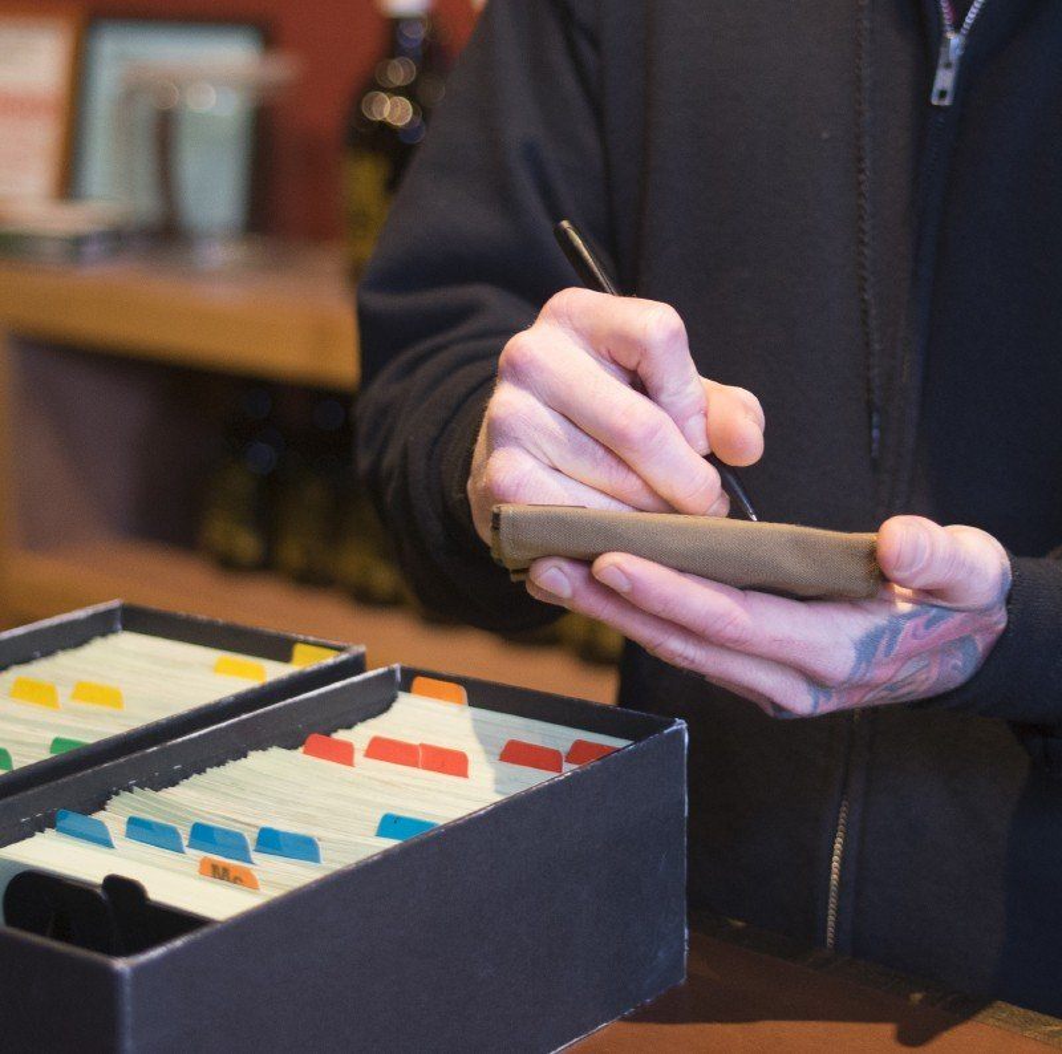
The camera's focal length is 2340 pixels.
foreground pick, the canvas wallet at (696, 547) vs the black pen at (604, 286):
canvas wallet
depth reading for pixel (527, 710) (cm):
81.3
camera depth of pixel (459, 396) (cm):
97.3
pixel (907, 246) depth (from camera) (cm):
97.2
